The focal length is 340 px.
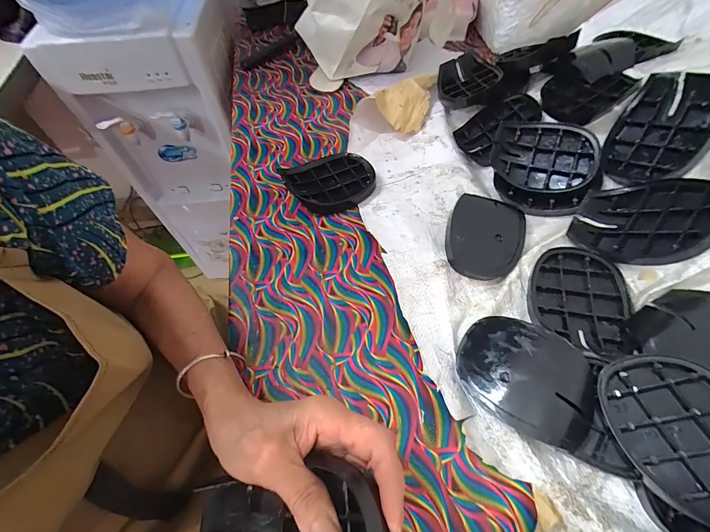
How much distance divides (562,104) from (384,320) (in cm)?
40.1

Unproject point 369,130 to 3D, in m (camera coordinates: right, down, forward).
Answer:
(0.022, -0.214, 0.530)

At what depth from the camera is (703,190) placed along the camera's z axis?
0.316 metres

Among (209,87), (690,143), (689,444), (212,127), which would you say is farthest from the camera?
(212,127)

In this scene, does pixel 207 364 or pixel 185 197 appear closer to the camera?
pixel 207 364

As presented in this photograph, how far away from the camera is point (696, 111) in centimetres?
36.2

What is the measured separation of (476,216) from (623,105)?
0.232 metres

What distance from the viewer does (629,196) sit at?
369 millimetres

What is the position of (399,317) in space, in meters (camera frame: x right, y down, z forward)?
(0.048, 0.056, 0.366)

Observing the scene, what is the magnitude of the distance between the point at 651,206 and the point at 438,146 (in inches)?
10.19

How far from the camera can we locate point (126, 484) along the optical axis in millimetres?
303

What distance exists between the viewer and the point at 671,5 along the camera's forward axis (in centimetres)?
55.2

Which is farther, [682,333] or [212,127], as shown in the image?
[212,127]

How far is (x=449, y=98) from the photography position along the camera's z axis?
534 mm

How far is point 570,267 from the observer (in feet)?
1.225

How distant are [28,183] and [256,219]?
24.1 centimetres

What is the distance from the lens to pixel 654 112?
39.0cm

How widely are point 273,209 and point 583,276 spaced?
0.384 metres

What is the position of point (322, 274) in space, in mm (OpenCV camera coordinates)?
(-39, 10, 401)

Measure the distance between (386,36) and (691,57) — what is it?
451 millimetres

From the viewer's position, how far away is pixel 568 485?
0.279 metres

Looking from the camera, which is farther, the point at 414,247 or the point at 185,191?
the point at 185,191

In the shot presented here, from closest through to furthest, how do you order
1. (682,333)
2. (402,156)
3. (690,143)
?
(682,333) < (690,143) < (402,156)
